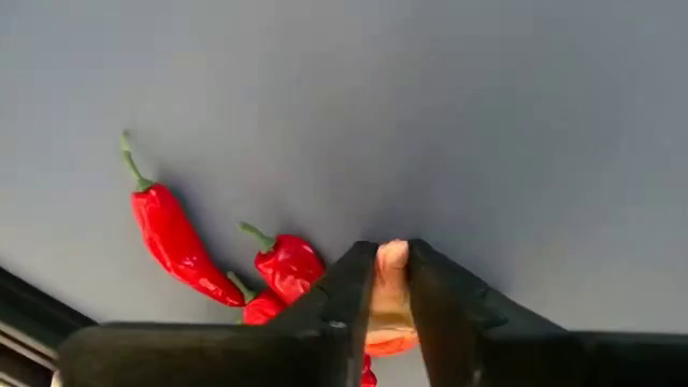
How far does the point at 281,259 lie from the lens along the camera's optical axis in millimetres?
111

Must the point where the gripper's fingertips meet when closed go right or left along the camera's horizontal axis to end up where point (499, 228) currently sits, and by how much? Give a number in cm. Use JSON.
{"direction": "right", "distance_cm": 3.6}

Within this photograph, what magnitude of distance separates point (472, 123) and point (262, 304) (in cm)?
9.3

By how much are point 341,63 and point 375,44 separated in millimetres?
10

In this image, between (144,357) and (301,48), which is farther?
(301,48)

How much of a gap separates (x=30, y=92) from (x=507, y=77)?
14.9cm

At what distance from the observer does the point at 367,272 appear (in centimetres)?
8.5

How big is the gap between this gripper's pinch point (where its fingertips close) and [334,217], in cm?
2.0

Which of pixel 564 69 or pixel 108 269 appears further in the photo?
pixel 108 269

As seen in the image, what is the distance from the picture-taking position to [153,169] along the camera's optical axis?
0.12m

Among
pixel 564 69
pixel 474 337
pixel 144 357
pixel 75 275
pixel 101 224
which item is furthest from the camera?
pixel 75 275

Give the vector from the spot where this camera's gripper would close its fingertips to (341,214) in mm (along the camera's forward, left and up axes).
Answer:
(6, 12, 13)

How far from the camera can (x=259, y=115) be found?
0.339 ft

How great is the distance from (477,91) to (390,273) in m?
0.06

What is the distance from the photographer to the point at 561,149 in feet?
0.30

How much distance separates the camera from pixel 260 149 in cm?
10.9

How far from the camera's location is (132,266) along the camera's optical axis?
151mm

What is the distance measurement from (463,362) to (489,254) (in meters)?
0.05

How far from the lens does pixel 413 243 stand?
104 mm

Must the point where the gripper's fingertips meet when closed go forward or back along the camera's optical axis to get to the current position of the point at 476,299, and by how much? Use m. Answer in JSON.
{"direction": "back", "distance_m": 0.041}

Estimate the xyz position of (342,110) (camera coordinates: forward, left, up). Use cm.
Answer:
(9.8, 0.1, 2.4)

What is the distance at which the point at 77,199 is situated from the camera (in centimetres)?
13.7

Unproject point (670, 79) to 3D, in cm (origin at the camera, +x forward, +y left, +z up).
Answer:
(7.8, -7.3, 2.7)

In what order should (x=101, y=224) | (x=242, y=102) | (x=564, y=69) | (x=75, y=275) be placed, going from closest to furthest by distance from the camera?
(x=564, y=69) → (x=242, y=102) → (x=101, y=224) → (x=75, y=275)

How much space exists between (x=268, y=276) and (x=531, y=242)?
0.275 ft

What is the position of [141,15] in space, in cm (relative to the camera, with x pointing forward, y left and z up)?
(9.5, 5.7, 5.0)

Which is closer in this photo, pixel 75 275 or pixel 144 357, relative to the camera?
pixel 144 357
